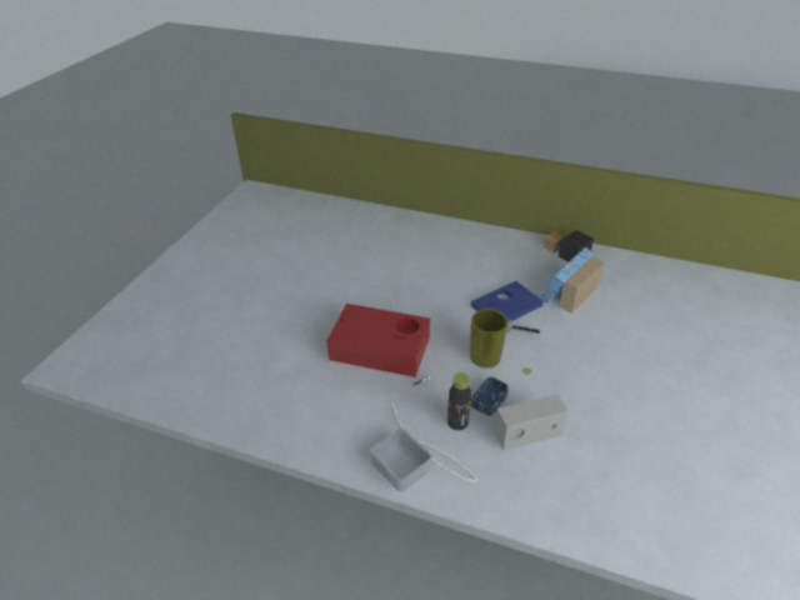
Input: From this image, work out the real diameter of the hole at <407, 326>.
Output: Approx. 5.3 cm
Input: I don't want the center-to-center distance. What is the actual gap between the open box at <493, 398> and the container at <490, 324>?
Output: Approx. 4.3 cm
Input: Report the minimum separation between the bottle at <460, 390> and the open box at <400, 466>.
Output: Approx. 8.7 cm
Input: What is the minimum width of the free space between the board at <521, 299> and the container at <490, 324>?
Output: Approx. 6.3 cm
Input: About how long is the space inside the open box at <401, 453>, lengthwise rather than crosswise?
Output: Approx. 8.4 cm
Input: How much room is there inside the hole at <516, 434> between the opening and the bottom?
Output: Approx. 0.7 cm
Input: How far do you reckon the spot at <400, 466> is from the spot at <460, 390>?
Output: Approx. 17.9 cm
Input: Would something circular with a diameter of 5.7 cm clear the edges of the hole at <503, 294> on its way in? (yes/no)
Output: No
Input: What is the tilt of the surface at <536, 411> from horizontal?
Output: Approx. 1 deg
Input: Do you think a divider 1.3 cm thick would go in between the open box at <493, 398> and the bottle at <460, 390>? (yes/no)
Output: Yes
